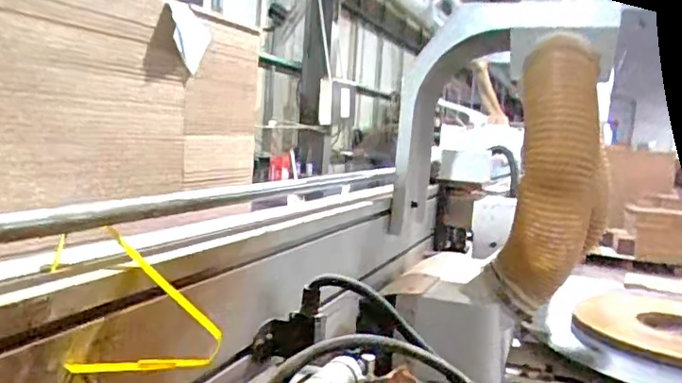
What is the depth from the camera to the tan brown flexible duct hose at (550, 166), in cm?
90.5
